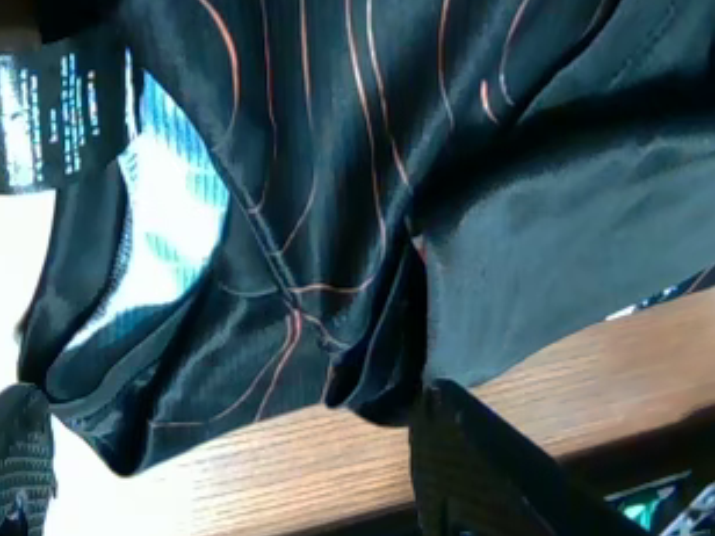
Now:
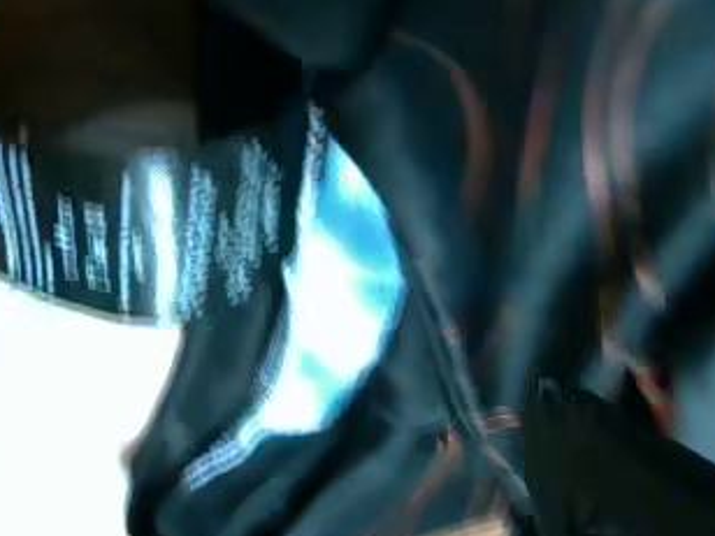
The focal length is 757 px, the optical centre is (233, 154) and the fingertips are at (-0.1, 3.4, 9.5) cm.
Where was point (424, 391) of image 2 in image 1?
[253, 268]
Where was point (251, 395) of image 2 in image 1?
[114, 272]
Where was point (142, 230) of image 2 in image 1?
out of view
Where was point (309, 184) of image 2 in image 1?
[131, 90]
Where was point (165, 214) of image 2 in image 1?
[7, 104]
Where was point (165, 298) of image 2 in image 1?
[14, 169]
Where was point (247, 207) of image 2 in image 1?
[70, 99]
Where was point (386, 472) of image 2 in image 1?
[233, 338]
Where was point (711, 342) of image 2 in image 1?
[455, 214]
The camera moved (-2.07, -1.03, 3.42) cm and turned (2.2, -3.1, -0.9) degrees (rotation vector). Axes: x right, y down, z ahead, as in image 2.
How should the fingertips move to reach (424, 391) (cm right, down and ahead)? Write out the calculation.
Same point in image 1: (253, 268)
Lens distortion: small
With the camera's turn undone = (253, 268) rotated by (-2.2, 3.1, 0.9) degrees = (292, 299)
Disparity in x = 292 - 424 = -132 px
Pixels from centre = 292 - 233 = 59 px
Depth = (focal length * move right - pixels from centre * move ahead) / disparity = (757 * (-2.07) - 59 * 3.42) / (-132) = (-1566.99 - 201.78) / (-132) = -1768.77 / (-132) = 13.4 cm
Right of the camera = (x - centre x) * depth / focal length = (424 - 233) * 13.4 / 757 = 3.4 cm
Down from the camera = (y - centre y) * depth / focal length = (391 - 154) * 13.4 / 757 = 4.2 cm
From the fingertips = (right, down, depth) - fingertips = (3.4, 4.2, 13.4) - (-0.1, 3.4, 9.5) = (3.5, 0.8, 3.9) cm
Would closing now pinch that exact spot? no
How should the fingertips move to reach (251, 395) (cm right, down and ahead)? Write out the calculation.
Same point in image 1: (114, 272)
Lens distortion: small
With the camera's turn undone = (114, 272) rotated by (-2.2, 3.1, 0.9) degrees = (153, 299)
Disparity in x = 153 - 251 = -98 px
Pixels from centre = 153 - 233 = -80 px
Depth = (focal length * move right - pixels from centre * move ahead) / disparity = (757 * (-2.07) - (-80) * 3.42) / (-98) = (-1566.99 - (-273.6)) / (-98) = -1293.39 / (-98) = 13.2 cm
Right of the camera = (x - centre x) * depth / focal length = (251 - 233) * 13.2 / 757 = 0.3 cm
Down from the camera = (y - centre y) * depth / focal length = (395 - 154) * 13.2 / 757 = 4.2 cm
From the fingertips = (right, down, depth) - fingertips = (0.3, 4.2, 13.2) - (-0.1, 3.4, 9.5) = (0.4, 0.8, 3.7) cm
Would closing now pinch that exact spot? no
